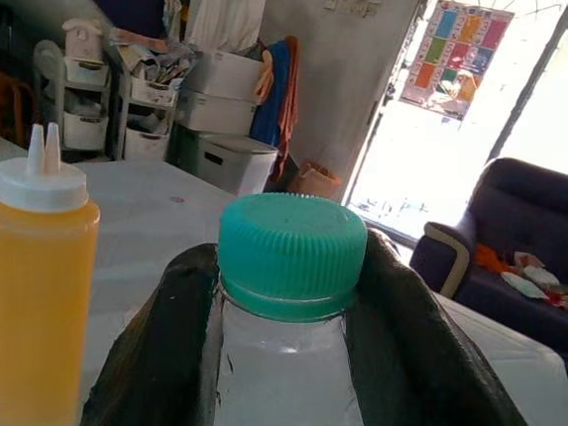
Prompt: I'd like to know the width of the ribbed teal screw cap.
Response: 2.7cm

